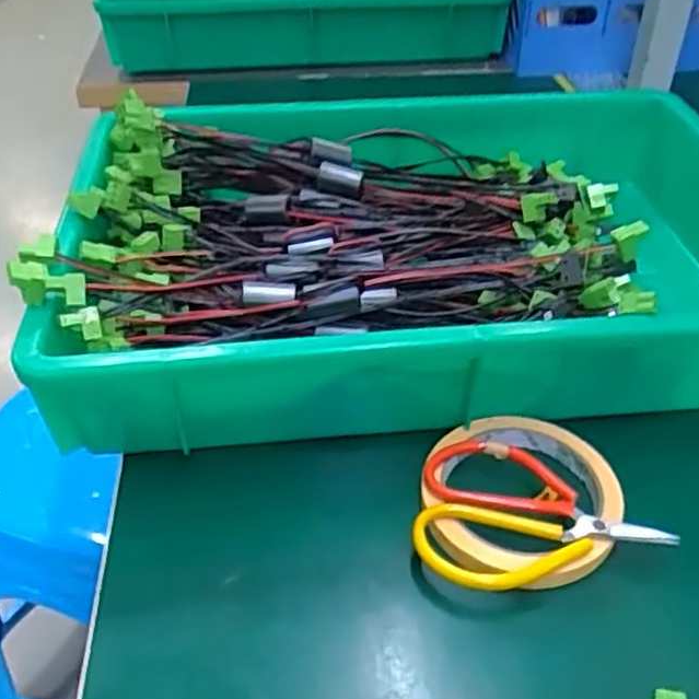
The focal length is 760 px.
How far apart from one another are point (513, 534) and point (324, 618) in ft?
0.310

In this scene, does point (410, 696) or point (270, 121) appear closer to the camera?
point (410, 696)

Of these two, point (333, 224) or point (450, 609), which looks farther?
point (333, 224)

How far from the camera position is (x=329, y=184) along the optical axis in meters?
0.492

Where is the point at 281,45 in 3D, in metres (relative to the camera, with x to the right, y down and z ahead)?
(-0.078, -0.350, 0.882)

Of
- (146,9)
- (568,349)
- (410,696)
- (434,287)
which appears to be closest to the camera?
(410,696)

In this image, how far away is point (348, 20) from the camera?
87.2 cm

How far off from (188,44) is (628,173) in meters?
0.529

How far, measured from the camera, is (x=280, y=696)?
1.008ft

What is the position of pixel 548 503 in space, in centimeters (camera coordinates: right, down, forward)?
(9.5, 7.4, 36.2)

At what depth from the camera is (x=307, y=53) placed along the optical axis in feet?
2.987

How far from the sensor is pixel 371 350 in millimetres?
358

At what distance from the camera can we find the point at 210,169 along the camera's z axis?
1.709 feet

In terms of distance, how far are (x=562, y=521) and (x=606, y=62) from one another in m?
0.676

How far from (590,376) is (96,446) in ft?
0.848

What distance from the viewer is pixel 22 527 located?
2.505 feet

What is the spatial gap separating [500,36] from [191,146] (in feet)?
1.716

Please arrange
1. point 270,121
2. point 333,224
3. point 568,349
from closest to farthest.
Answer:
point 568,349, point 333,224, point 270,121

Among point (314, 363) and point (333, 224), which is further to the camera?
point (333, 224)

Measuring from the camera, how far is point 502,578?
330 mm

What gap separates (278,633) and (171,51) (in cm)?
74.0

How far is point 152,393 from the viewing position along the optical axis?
35.8 centimetres

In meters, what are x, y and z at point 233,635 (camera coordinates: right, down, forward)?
(-0.050, 0.123, 0.329)
